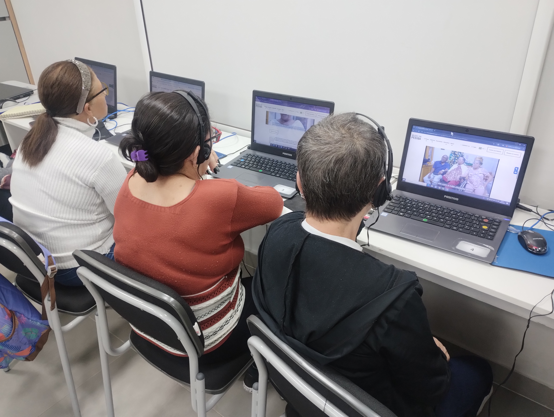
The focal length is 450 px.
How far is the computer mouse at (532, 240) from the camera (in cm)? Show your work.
Endpoints: (517, 234), (547, 249)
Physical span: about 8.5 cm
Span in the image = sqrt((547 - 517)^2 + (249 - 234)^2) = 34 px
Distance from the camera = focal length * physical span / span in the image = 450 * 8.5 / 34 = 112.5 cm
